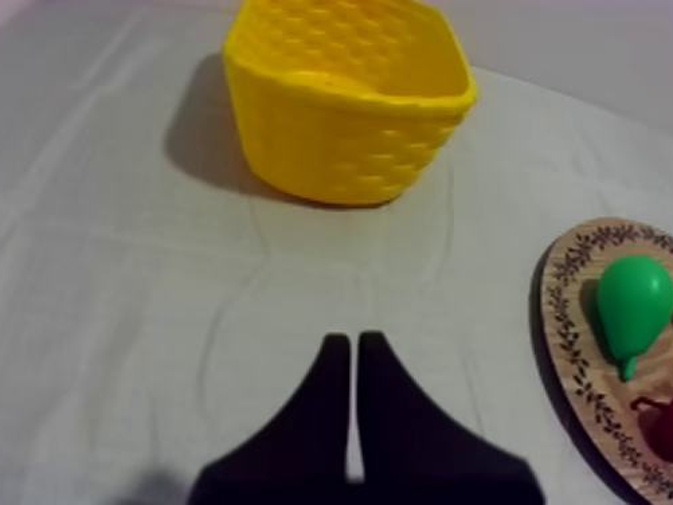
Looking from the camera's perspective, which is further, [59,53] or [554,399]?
[59,53]

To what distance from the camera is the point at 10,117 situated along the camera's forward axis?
43.0 cm

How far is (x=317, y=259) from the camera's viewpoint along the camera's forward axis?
384 mm

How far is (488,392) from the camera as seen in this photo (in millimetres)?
329

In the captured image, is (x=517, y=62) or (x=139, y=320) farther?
(x=517, y=62)

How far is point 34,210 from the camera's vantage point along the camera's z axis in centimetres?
36.0

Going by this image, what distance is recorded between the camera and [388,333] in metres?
0.349

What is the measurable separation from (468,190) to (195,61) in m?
0.335

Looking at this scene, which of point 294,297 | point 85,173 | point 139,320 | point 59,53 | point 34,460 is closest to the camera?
point 34,460

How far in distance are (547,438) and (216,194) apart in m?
0.308

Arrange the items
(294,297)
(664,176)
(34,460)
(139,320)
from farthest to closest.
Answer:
1. (664,176)
2. (294,297)
3. (139,320)
4. (34,460)

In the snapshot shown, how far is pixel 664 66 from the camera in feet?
2.150

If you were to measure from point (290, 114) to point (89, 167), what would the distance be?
0.621 ft

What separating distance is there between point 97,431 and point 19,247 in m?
0.162

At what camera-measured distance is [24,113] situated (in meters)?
0.437

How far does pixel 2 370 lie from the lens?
10.48 inches

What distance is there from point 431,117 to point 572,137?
1.192ft

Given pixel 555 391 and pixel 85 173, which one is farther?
pixel 85 173

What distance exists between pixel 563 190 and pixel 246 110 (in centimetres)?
35.1

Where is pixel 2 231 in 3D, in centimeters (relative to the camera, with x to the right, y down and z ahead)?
(-25.6, -1.6, 33.8)

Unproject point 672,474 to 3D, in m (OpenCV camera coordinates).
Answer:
(0.243, 0.161, 0.293)

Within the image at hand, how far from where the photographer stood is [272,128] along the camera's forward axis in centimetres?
36.6

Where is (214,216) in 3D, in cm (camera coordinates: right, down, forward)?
(-9.4, -2.7, 39.3)
